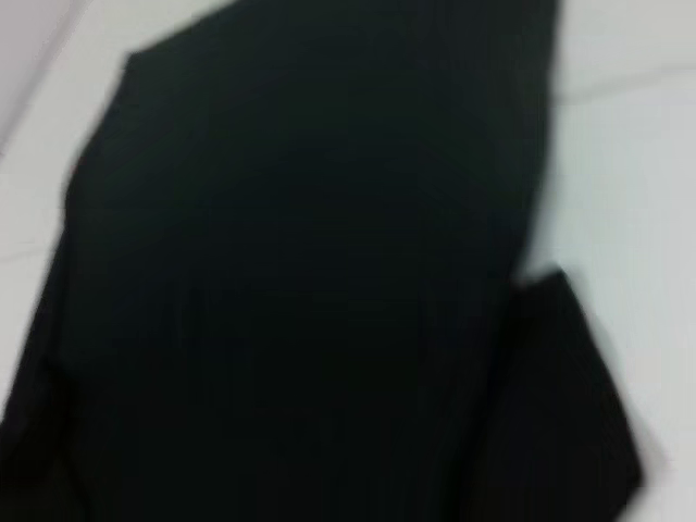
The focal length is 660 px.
Point (622, 149) has a depth from the camera of 34 centimeters.
As for point (387, 381) and point (54, 152), the farther away is point (54, 152).
The depth of point (0, 440) is 53 centimeters.
Along the camera's viewing axis, point (485, 374) is 32 centimeters out.
